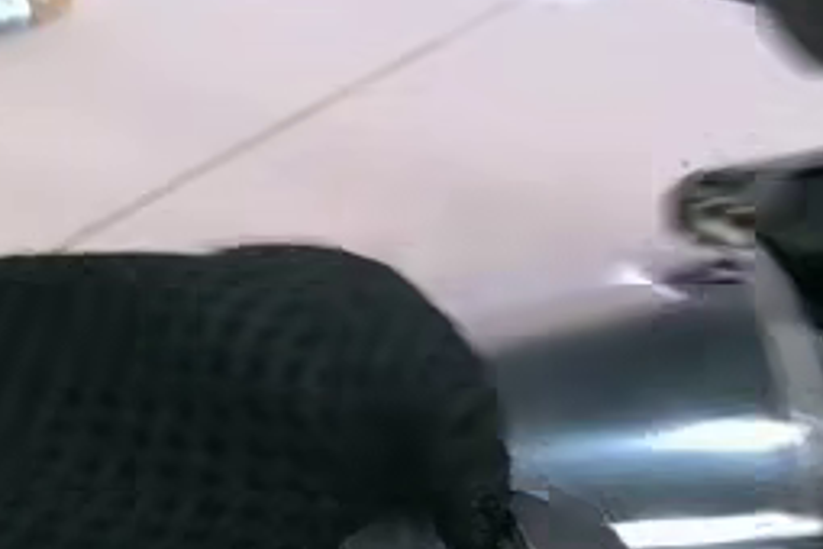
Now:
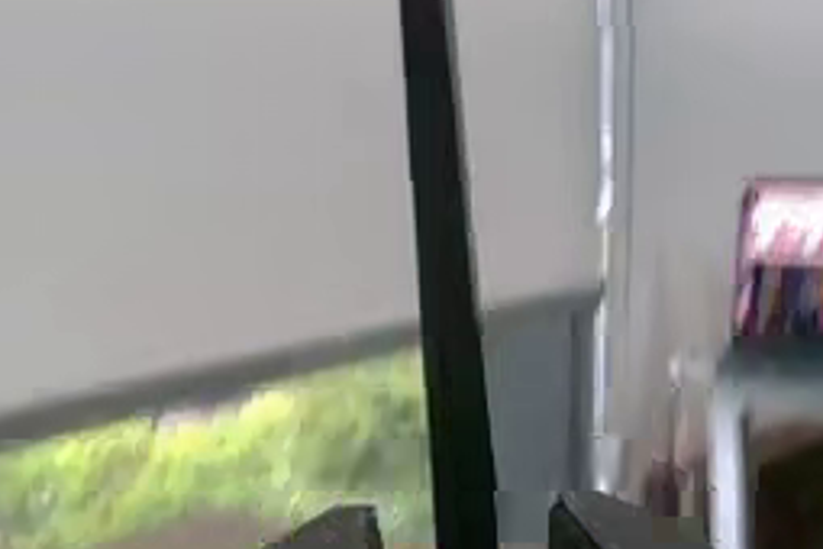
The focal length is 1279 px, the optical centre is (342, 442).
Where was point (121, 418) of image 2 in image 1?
out of view
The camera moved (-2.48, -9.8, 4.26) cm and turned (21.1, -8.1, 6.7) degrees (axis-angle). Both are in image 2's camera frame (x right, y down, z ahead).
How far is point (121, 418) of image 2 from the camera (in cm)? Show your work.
Match in image 1: out of view, so can't triangulate
Estimated depth ≈ 109.7 cm
